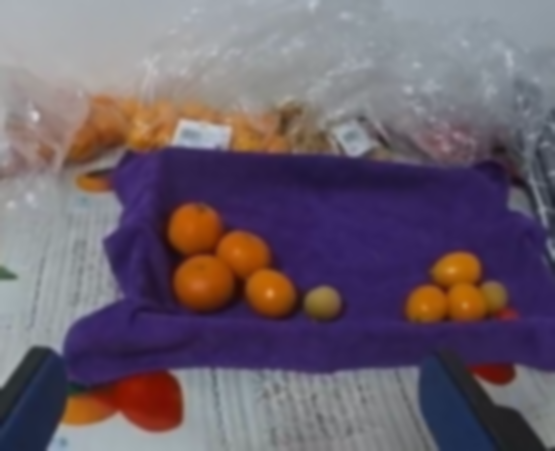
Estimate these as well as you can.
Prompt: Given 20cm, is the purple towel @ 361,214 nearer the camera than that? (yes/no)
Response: No.

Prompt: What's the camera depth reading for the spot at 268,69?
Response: 53.9cm.

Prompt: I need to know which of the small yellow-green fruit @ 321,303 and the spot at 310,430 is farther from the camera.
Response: The small yellow-green fruit @ 321,303.

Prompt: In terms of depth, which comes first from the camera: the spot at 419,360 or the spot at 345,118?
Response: The spot at 419,360.

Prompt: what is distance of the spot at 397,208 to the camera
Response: 48.9cm.

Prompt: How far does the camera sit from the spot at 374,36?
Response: 53.6cm.

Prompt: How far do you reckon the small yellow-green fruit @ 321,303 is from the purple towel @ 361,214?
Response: 14.7cm.

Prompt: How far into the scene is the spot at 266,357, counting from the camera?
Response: 32.2cm.

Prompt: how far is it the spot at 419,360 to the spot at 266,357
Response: 10.8cm.

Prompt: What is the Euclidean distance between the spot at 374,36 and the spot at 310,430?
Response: 42.1cm.

